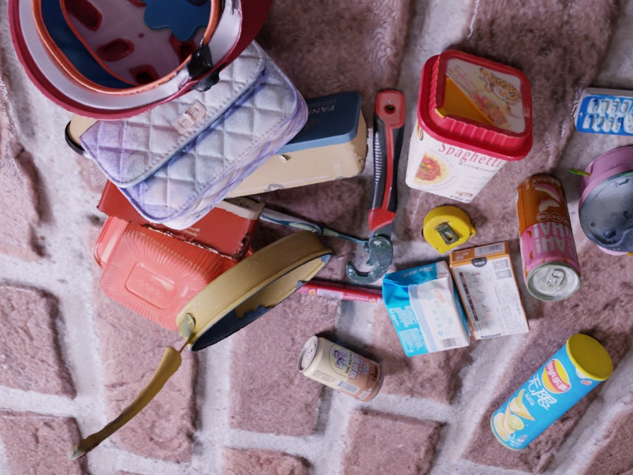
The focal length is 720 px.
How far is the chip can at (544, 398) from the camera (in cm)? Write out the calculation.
Edge pixels: (500, 443), (600, 344)
Physical size across the line of sight ≈ 20.2 cm
Apparent size = √((600 - 500)² + (443 - 344)²) = 141 px
Depth = focal length × physical size / apparent size = 720 × 20.2 / 141 = 103.1 cm
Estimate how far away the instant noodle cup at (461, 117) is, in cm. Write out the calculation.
Edge pixels: (469, 53), (469, 202)
Physical size across the line of sight ≈ 15.2 cm
Apparent size = 202 - 53 = 149 px
Depth = focal length × physical size / apparent size = 720 × 15.2 / 149 = 73.4 cm
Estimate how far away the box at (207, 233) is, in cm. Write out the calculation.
Edge pixels: (97, 207), (256, 226)
Physical size across the line of sight ≈ 18.0 cm
Apparent size = √((256 - 97)² + (226 - 207)²) = 160 px
Depth = focal length × physical size / apparent size = 720 × 18.0 / 160 = 81.0 cm
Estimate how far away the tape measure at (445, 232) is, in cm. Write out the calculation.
Edge pixels: (425, 239), (468, 215)
Physical size across the line of sight ≈ 6.0 cm
Apparent size = √((468 - 425)² + (239 - 215)²) = 49 px
Depth = focal length × physical size / apparent size = 720 × 6.0 / 49 = 88.2 cm
